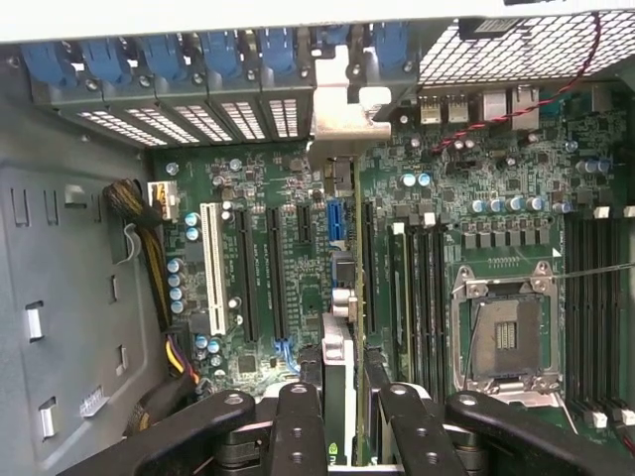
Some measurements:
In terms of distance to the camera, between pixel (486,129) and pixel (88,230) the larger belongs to pixel (486,129).
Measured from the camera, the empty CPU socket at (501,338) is twenty-seven centimetres away.
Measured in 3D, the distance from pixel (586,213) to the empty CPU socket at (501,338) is ten centimetres.
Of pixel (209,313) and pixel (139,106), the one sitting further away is pixel (209,313).
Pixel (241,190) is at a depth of twenty-six centimetres.
